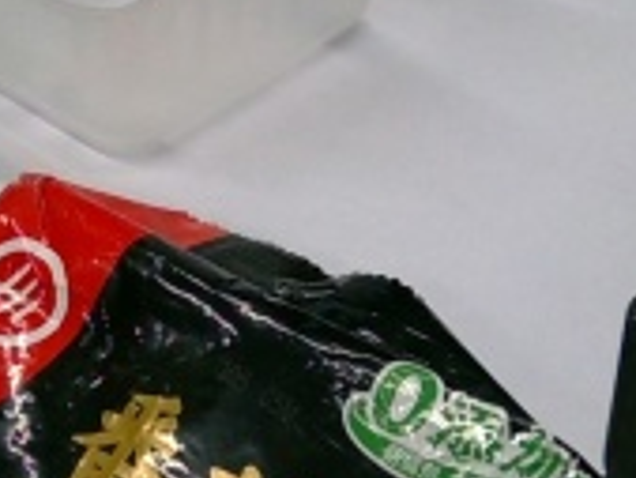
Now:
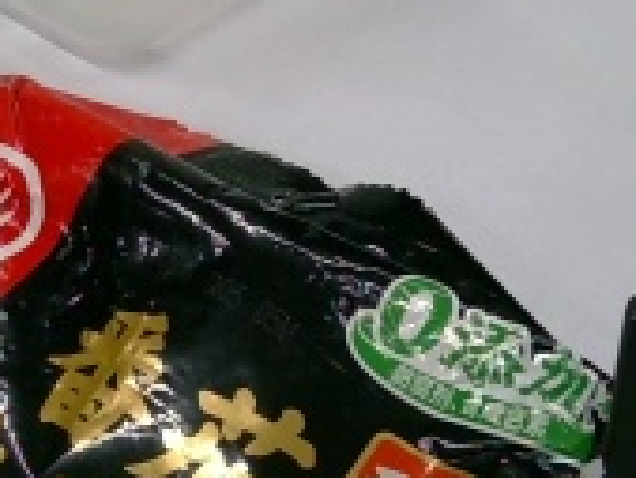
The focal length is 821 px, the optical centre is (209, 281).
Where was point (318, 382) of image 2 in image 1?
[317, 459]
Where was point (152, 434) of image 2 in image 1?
out of view
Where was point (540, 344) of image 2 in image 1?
[517, 424]
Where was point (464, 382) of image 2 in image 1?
[449, 459]
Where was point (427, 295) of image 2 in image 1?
[415, 379]
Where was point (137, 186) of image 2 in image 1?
[152, 278]
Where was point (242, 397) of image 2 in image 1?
[249, 473]
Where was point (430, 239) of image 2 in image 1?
[420, 325]
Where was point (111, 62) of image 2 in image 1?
[125, 154]
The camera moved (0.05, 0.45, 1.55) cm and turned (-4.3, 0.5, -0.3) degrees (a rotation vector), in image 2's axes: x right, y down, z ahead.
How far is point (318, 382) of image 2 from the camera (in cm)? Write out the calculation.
In image 1: (317, 459)
Lens distortion: small
Corrected for the turn = (317, 459) rotated by (4.3, -0.5, 0.3) degrees = (308, 396)
Parallax in y = 396 − 382 = 14 px
Pixels from centre = 396 − 281 = 115 px
Depth = (focal length × move down − pixels from centre × move ahead) / parallax = (821 × 0.45 − 115 × 1.55) / 14 = (369.45 − 178.25) / 14 = 191.2 / 14 = 13.7 cm
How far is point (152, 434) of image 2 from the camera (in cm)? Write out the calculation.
In image 1: out of view, so can't triangulate
Depth ≈ 12.7 cm
